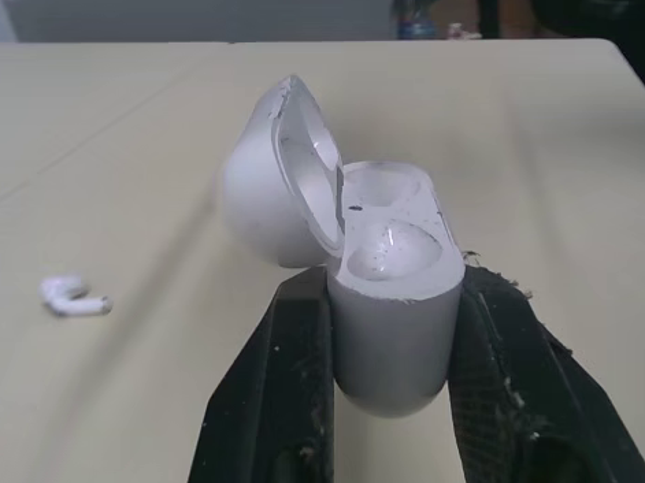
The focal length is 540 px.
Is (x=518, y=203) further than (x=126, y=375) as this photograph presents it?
Yes

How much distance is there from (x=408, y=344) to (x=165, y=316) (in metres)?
0.156

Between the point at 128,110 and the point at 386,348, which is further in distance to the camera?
the point at 128,110

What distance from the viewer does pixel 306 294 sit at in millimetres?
79

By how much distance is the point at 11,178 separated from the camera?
342 mm

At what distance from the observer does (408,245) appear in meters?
0.083

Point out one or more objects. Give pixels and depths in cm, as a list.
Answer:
- earbud case (386,253): 8.2 cm

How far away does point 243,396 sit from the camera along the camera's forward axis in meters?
0.065

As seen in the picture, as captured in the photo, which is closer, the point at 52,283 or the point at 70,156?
the point at 52,283

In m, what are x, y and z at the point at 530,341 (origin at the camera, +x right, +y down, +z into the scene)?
(0.027, 0.013, 0.068)

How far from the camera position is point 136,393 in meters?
0.182

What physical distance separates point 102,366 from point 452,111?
279mm

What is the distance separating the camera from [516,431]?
60 millimetres

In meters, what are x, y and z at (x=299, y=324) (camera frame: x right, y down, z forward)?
(-0.003, 0.011, 0.073)

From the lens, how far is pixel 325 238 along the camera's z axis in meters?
0.083

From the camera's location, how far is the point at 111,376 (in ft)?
0.620

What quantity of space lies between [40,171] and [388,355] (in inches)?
13.10

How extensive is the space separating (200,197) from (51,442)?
0.509 ft
